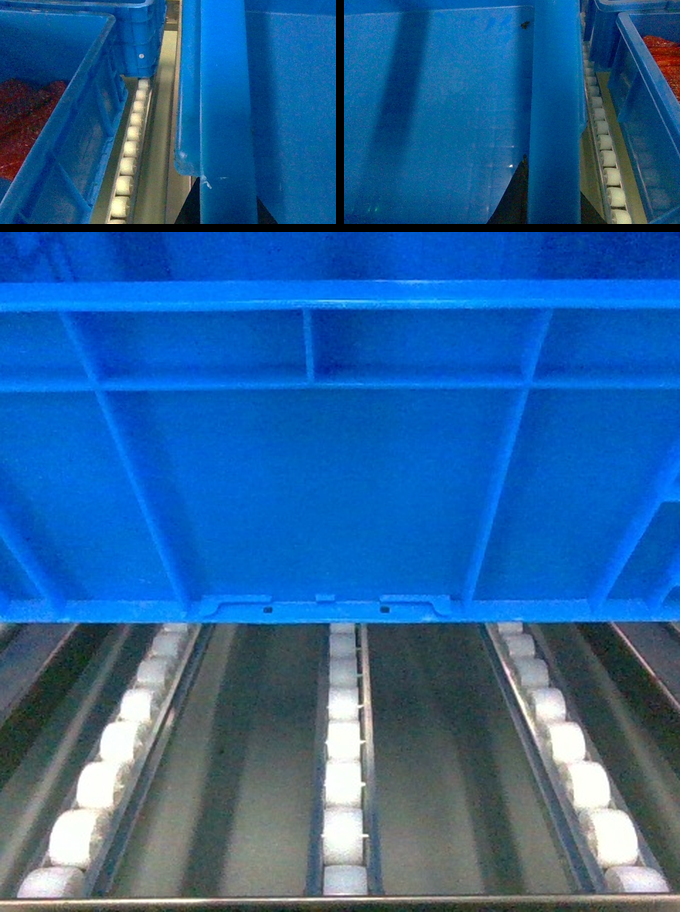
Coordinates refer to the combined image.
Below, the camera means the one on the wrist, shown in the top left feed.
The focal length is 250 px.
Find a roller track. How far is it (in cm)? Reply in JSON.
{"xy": [123, 180], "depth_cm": 40.7}
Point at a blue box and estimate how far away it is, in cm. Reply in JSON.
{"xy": [59, 136], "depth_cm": 26.2}
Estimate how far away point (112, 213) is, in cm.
37.1
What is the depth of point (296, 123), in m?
0.254
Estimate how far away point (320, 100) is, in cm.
26.4
